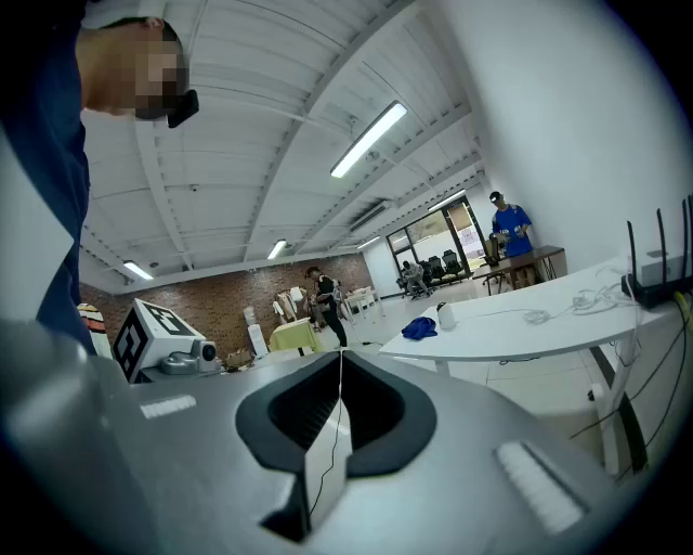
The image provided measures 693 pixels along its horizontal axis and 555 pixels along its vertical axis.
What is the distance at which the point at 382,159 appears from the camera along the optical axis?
7.771ft

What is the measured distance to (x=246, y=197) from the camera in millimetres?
2213

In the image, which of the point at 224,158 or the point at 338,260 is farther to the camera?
the point at 338,260

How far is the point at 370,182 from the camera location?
8.912ft

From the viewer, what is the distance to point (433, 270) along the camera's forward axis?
4.731 metres

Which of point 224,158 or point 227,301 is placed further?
point 227,301

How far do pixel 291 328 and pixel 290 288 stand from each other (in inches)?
98.13

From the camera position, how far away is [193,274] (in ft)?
10.869

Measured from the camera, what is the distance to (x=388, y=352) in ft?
2.059

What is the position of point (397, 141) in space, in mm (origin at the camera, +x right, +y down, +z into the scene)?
(806, -1941, 2008)

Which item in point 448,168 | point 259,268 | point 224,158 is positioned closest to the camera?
point 224,158

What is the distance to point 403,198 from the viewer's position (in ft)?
13.058

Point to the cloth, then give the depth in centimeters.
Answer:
(418,327), 67.3 centimeters

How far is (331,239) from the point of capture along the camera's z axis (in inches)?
186.20

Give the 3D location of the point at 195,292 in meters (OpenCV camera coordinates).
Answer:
(-3.723, 0.514, 3.284)

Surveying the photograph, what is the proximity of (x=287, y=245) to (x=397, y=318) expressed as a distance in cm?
318.5

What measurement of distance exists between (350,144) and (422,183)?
8.243 ft

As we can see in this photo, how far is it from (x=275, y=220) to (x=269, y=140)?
191.3 centimetres
